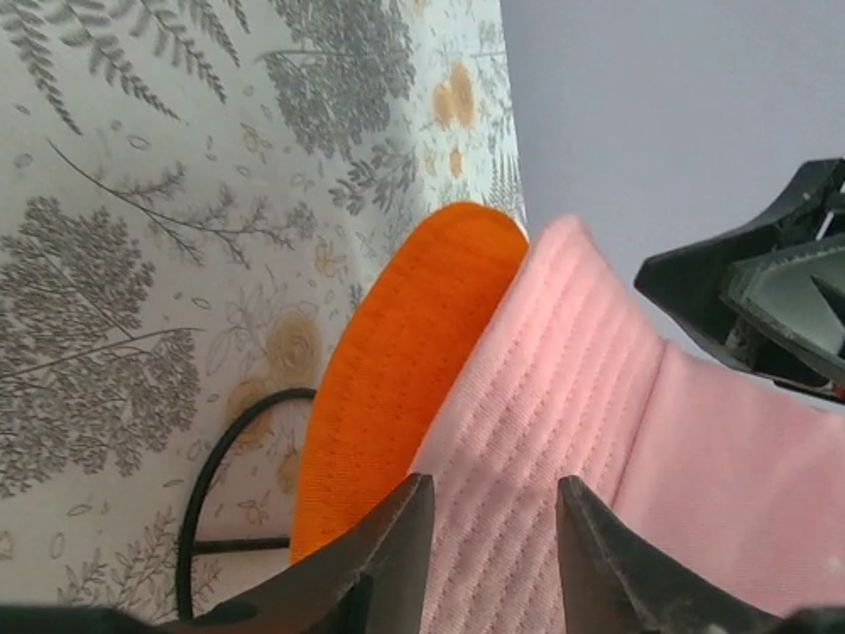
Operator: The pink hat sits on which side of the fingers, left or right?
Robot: right
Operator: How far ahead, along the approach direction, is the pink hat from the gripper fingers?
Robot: approx. 0.8 in
